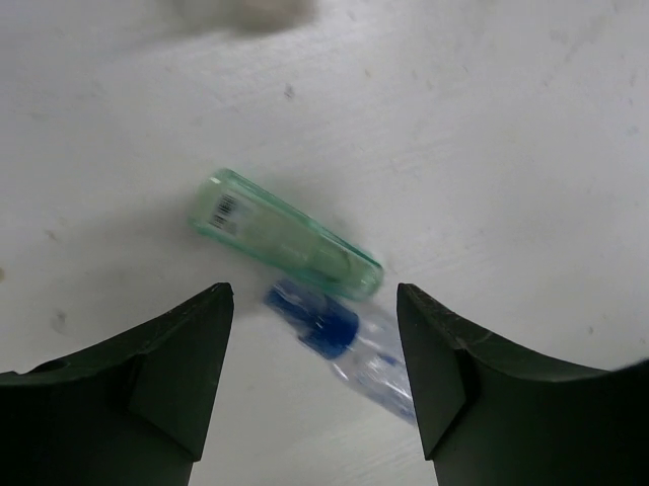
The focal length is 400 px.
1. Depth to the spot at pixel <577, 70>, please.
17.8cm
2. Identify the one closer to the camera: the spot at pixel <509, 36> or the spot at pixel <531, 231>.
the spot at pixel <509, 36>
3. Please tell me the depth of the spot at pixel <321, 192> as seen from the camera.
16.7cm
